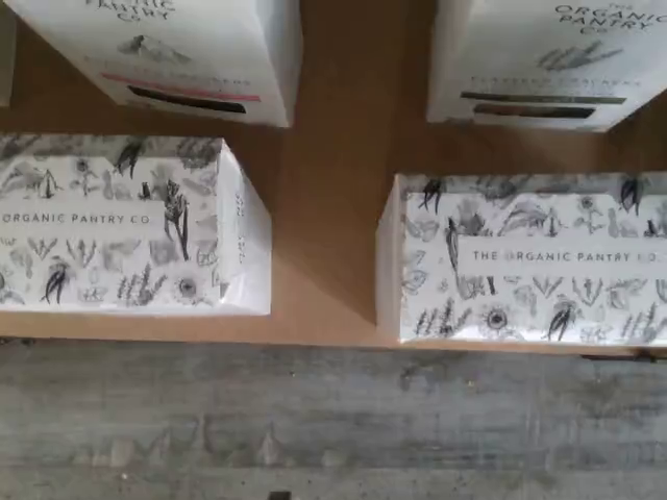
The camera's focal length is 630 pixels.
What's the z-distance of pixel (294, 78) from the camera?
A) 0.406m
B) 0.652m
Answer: A
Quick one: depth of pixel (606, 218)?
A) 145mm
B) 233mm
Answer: B
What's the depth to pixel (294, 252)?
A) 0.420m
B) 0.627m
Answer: A
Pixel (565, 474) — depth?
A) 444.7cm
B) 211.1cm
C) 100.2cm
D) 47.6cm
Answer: D
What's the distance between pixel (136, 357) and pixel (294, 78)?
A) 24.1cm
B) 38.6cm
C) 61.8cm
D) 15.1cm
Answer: A
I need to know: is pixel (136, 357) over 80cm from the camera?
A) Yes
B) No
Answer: B
